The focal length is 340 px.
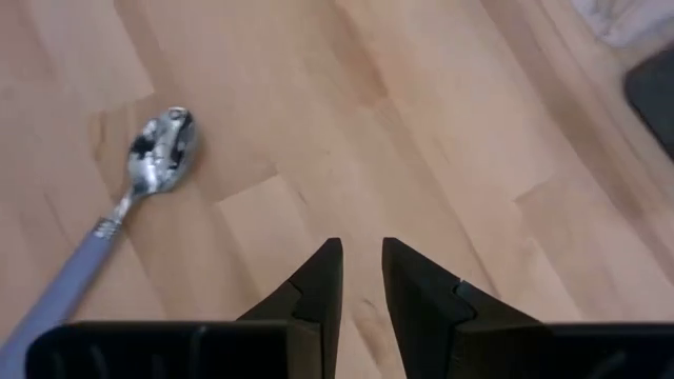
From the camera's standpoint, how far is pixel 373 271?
209 mm

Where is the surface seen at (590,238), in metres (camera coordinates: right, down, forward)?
(0.181, 0.033, 0.240)

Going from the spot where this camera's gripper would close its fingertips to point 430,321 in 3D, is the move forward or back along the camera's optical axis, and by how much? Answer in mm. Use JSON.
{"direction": "back", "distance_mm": 36}

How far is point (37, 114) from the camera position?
19.5cm

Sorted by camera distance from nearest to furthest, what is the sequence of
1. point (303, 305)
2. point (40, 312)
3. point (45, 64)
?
point (303, 305)
point (40, 312)
point (45, 64)

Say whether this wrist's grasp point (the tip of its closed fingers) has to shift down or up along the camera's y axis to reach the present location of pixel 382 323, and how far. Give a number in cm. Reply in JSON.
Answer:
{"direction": "down", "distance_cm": 6.0}

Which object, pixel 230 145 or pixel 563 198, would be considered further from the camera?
pixel 563 198

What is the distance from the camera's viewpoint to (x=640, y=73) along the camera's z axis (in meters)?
0.26

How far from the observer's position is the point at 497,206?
23.3 cm

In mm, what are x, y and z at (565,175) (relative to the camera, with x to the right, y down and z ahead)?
(168, -12, 248)

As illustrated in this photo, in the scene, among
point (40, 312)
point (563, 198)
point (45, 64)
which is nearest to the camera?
point (40, 312)

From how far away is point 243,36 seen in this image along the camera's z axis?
0.23 m

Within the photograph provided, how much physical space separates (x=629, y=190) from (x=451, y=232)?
15.2 cm

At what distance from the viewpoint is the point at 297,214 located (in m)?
0.21

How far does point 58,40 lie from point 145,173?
0.10m

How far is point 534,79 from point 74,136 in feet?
1.04

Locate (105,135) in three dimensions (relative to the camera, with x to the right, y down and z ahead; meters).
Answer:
(-0.134, -0.033, 0.199)

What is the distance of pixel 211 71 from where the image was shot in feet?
0.71

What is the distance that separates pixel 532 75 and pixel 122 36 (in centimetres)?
29.0

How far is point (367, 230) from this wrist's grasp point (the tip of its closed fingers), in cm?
10.5

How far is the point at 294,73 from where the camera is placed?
0.23 m

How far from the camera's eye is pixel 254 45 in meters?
0.23

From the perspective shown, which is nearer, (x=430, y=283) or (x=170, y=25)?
(x=430, y=283)

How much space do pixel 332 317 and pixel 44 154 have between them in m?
0.20

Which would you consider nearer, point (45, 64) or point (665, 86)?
point (45, 64)

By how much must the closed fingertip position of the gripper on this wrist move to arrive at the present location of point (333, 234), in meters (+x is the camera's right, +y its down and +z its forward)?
(-0.011, 0.007, 0.100)

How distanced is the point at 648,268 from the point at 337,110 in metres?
0.25
